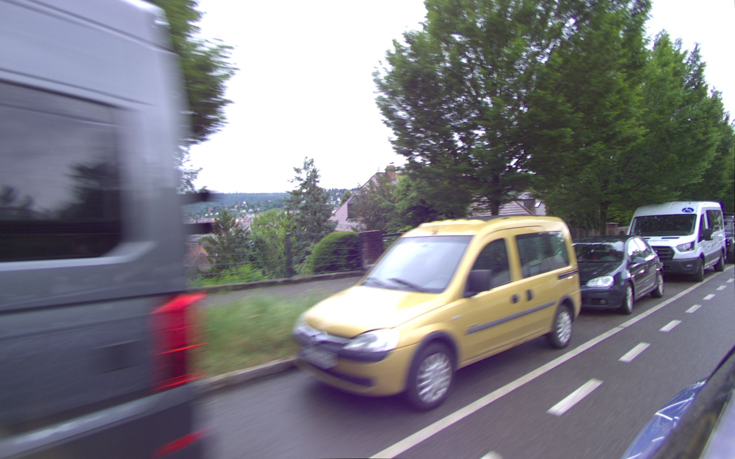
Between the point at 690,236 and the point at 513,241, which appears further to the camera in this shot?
the point at 690,236

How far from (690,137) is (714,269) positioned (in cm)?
556

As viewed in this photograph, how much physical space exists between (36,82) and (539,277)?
15.8ft

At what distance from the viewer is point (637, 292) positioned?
732cm

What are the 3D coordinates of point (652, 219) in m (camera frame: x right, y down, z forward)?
(10.24, -0.19, 13.44)

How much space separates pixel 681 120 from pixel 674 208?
268cm

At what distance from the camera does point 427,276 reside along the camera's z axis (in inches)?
214

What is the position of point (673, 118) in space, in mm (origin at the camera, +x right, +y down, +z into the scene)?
(9658, -3179, 11811)

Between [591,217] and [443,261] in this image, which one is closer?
[443,261]

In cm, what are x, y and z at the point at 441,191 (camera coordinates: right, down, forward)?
(188, -78, 902)

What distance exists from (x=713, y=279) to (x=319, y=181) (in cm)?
2374

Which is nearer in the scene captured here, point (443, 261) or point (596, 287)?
point (443, 261)

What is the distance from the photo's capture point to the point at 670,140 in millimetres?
13114

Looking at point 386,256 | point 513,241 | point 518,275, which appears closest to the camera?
point 513,241

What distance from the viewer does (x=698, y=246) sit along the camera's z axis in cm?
1100

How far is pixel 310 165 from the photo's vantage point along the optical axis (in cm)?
2965

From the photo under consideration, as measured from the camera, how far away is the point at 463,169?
8.10 meters

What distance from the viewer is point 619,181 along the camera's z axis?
1317 cm

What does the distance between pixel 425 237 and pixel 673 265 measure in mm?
10434

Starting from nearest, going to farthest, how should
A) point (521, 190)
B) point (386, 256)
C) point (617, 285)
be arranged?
point (386, 256), point (617, 285), point (521, 190)

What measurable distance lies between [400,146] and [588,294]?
4.97 metres

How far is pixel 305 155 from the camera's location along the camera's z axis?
98.2ft

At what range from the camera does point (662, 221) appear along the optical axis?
13.8 meters
